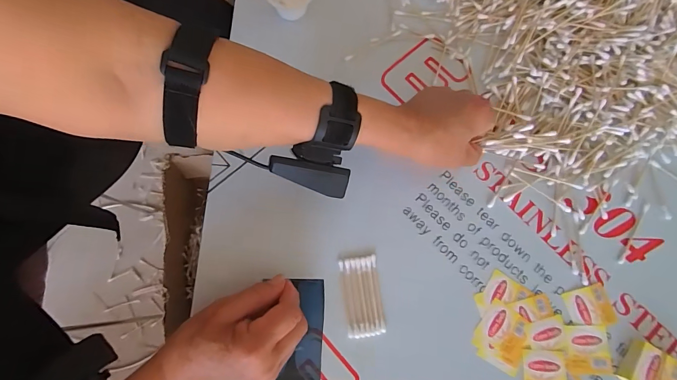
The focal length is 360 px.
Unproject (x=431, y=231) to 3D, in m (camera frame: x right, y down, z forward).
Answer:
(0.095, 0.042, 0.364)

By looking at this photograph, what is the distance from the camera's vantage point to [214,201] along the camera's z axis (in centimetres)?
35.9

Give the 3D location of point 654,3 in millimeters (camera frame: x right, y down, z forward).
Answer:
(347, -205, 393)

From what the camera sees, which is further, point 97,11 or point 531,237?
point 531,237

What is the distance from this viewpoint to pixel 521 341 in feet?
1.110

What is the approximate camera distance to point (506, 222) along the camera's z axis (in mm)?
367

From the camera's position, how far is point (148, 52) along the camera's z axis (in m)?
0.215

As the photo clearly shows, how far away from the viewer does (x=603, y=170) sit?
1.221 ft

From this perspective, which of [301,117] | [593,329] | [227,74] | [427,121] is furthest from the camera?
[593,329]

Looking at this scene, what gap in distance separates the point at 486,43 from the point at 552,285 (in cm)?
27.4

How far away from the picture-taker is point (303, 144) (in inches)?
11.81

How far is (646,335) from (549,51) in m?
0.307

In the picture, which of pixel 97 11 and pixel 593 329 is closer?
pixel 97 11

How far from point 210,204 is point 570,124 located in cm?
38.4

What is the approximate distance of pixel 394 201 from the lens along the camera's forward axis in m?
0.370

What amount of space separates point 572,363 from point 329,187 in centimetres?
28.1

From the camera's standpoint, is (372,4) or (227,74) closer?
(227,74)

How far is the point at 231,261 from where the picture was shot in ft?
1.118

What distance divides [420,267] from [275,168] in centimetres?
17.4

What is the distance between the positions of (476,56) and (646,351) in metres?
0.336

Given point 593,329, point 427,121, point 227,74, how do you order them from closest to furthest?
point 227,74, point 427,121, point 593,329

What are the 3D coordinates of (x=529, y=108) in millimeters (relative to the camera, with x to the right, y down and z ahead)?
(211, -90, 395)

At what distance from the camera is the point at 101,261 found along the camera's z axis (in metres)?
0.891
